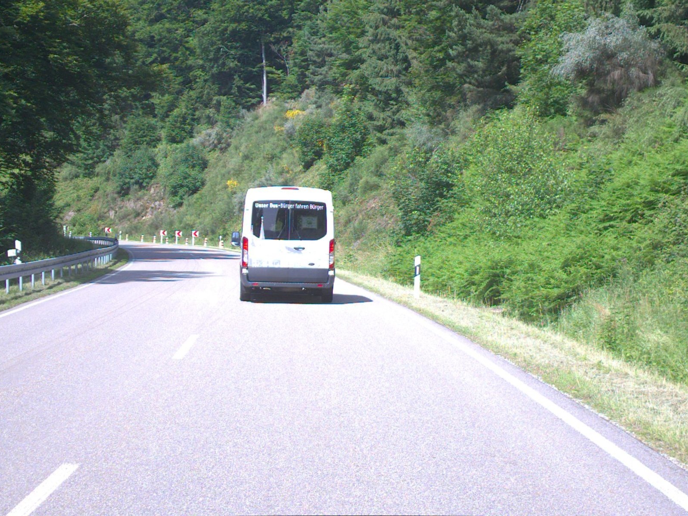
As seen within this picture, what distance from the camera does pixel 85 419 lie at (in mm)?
12088

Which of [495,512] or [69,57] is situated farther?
[69,57]

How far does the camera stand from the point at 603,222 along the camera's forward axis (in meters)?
31.9

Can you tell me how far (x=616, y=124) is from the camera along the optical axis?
1676 inches

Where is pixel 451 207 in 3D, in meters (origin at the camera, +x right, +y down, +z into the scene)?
(3.86, -1.81, 52.98)

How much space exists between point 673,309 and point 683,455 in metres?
12.6

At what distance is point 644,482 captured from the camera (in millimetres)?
9130

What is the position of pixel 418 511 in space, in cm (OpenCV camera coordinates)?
(41, 141, 823)

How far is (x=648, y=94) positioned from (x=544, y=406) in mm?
30707

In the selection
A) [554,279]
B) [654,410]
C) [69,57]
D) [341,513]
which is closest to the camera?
[341,513]

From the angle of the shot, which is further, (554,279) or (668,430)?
(554,279)

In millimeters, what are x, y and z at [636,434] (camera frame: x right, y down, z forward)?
(2258, 1355, 11391)

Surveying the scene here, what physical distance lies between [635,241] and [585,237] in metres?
4.55

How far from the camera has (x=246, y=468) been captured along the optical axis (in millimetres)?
9624

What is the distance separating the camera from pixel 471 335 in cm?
2217

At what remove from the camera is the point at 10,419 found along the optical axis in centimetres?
1206

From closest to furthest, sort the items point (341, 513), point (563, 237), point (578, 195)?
point (341, 513) < point (563, 237) < point (578, 195)

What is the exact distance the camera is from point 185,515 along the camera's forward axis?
802 cm

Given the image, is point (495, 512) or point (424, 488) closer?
point (495, 512)

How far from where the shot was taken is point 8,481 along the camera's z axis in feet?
29.6

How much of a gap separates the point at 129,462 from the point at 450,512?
2668mm

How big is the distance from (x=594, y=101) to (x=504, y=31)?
24.1 meters

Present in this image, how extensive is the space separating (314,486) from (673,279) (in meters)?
16.4
